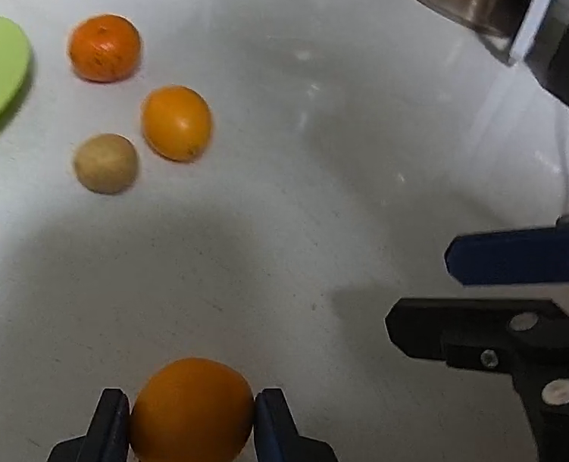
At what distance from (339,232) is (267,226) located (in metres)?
0.033

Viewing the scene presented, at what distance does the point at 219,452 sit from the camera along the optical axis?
4.11 inches

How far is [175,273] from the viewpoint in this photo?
0.586 feet

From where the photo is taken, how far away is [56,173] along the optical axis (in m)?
0.199

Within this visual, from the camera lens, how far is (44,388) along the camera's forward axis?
0.448 ft

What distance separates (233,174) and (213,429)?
13.9 centimetres

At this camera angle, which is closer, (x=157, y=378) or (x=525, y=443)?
(x=157, y=378)

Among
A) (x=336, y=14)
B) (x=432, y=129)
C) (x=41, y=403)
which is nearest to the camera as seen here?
(x=41, y=403)

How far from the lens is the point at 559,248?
0.427 ft

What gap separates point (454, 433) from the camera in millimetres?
162

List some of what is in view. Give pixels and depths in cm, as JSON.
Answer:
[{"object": "round orange fruit", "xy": [191, 422], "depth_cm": 10.3}]

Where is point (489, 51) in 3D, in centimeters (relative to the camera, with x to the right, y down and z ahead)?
(21.9, -18.8, 42.9)

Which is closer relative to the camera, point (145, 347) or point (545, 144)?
point (145, 347)

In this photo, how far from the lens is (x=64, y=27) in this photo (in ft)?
0.954

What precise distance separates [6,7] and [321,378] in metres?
0.370

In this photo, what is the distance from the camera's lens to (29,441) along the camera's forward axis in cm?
12.4

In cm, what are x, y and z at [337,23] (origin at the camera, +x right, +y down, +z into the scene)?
(5.1, -17.6, 36.9)

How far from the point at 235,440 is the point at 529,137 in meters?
0.328
